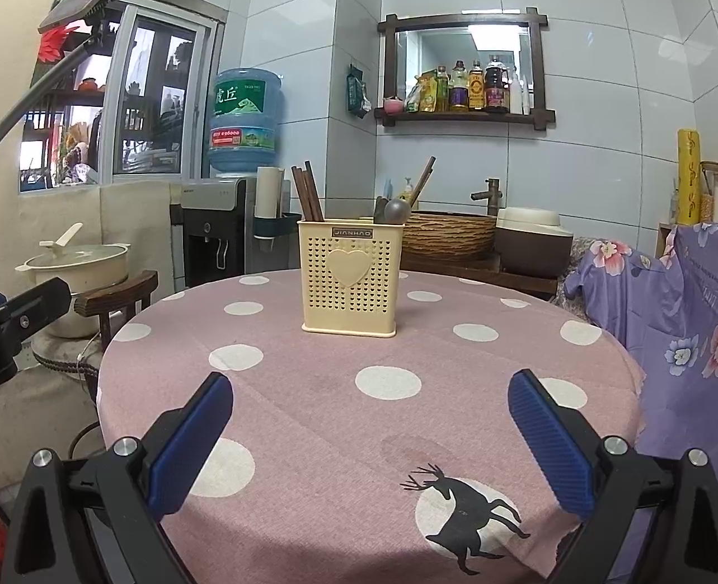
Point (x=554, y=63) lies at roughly 103 centimeters from the camera.
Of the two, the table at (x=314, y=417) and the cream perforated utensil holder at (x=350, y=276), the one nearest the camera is the table.
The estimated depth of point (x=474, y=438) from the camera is 27 centimeters.
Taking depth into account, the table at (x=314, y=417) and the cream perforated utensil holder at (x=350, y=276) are 22 centimeters apart.
